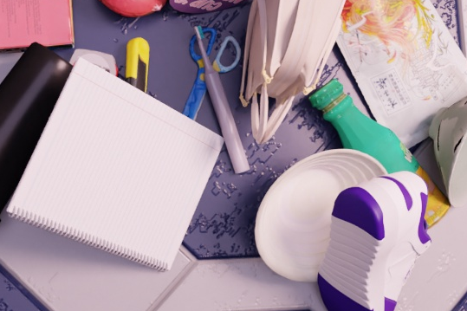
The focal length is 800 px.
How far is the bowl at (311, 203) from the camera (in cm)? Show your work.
Edge pixels: (354, 149), (274, 272)
True size ≈ 17.4 cm
Size in pixels = √((354 - 274)² + (272 - 149)²) = 147 px
Depth = focal length · true size / size in pixels = 800 · 17.4 / 147 = 94.7 cm
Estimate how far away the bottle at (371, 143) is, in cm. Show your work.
Edge pixels: (315, 90), (446, 213)
True size ≈ 21.9 cm
Size in pixels = √((446 - 315)² + (213 - 90)²) = 180 px
Depth = focal length · true size / size in pixels = 800 · 21.9 / 180 = 97.3 cm
